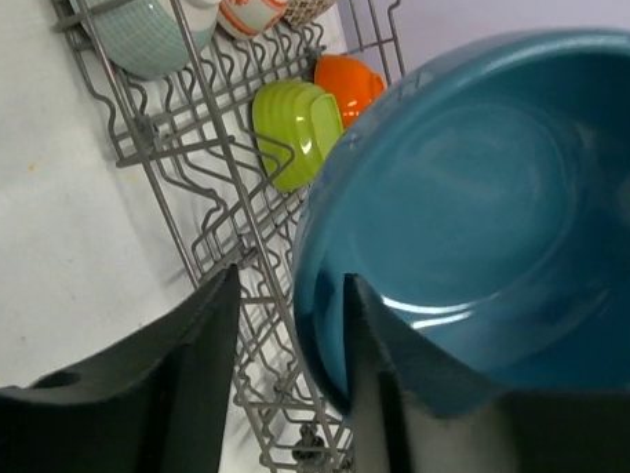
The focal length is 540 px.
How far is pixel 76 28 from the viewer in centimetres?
31.3

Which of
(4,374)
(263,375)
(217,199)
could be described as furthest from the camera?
(263,375)

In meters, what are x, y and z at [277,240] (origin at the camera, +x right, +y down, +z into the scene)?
(-0.034, 0.004, 0.498)

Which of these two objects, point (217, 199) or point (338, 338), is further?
point (217, 199)

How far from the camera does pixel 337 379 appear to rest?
0.08m

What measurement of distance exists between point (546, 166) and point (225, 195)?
317 mm

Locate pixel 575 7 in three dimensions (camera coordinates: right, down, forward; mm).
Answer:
(303, -266, 615)

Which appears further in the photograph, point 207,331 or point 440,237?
point 440,237

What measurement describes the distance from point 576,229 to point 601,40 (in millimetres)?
74

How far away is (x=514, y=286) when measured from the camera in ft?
0.57

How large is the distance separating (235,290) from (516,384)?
0.09 m

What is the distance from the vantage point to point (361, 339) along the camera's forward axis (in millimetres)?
95

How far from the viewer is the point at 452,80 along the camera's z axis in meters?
0.11

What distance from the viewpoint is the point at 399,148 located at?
0.476 ft

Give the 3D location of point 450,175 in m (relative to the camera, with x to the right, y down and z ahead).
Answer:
(0.039, -0.018, 0.155)

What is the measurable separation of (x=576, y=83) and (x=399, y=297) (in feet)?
0.26

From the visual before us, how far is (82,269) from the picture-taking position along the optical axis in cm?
31.2

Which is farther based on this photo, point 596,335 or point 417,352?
point 596,335

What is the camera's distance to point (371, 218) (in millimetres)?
152

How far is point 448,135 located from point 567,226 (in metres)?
0.05

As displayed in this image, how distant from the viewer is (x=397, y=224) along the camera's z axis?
158 mm

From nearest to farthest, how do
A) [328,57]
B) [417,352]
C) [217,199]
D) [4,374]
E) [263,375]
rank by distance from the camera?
[417,352] → [4,374] → [217,199] → [263,375] → [328,57]

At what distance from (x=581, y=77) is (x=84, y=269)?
27.8cm
